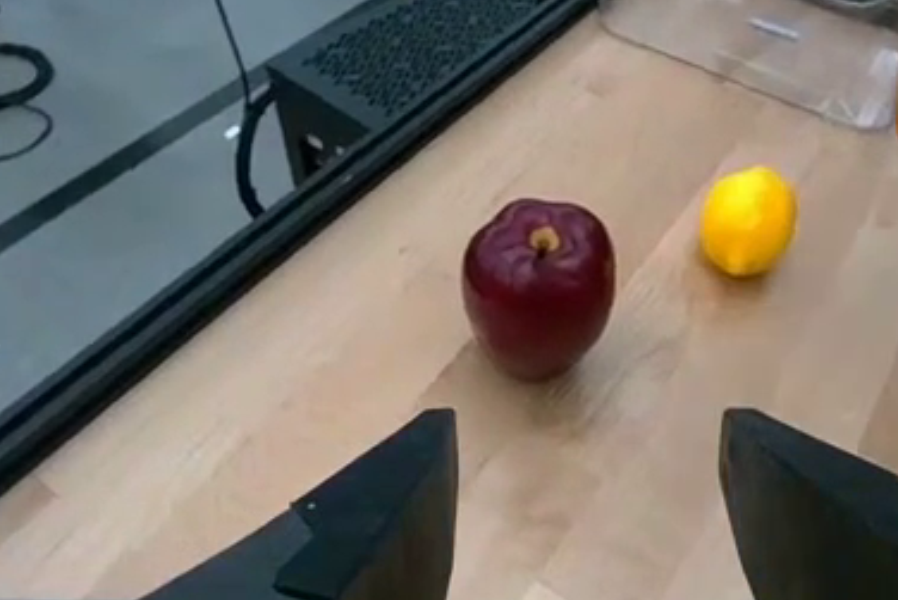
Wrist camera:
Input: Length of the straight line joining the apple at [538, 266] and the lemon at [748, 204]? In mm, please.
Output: A string stretched from the apple at [538, 266] to the lemon at [748, 204] would measure 147 millimetres.
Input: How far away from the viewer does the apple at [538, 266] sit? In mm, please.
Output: In this image, the depth of the apple at [538, 266] is roughly 327 millimetres.
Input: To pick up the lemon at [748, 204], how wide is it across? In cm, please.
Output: The lemon at [748, 204] measures 4.9 centimetres across.
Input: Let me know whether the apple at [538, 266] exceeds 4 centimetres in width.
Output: Yes.
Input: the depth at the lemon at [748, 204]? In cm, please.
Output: Along the camera's viewing axis, the lemon at [748, 204] is 41.1 centimetres out.
